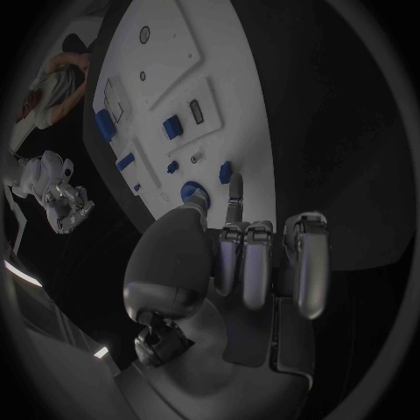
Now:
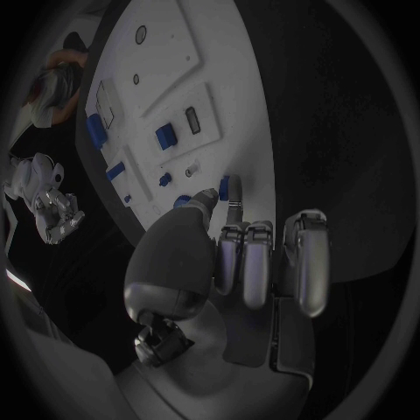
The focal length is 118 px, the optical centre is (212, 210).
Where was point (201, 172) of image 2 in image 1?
[205, 159]
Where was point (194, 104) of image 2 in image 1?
[197, 97]
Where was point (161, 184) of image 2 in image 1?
[169, 171]
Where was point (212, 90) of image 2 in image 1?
[213, 84]
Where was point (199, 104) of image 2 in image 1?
[202, 97]
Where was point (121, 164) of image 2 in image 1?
[130, 155]
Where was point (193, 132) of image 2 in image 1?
[197, 122]
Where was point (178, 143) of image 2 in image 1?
[184, 133]
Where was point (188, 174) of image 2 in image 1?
[193, 161]
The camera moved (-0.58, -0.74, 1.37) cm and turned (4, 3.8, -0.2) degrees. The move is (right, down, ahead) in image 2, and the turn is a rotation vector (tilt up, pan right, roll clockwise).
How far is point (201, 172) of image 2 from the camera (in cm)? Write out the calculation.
Same point in image 1: (205, 159)
Lens distortion: too large to triangulate
Depth ≈ 16.1 cm
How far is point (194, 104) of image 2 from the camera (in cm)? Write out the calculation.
Same point in image 1: (197, 97)
Lens distortion: too large to triangulate
Depth ≈ 10.5 cm
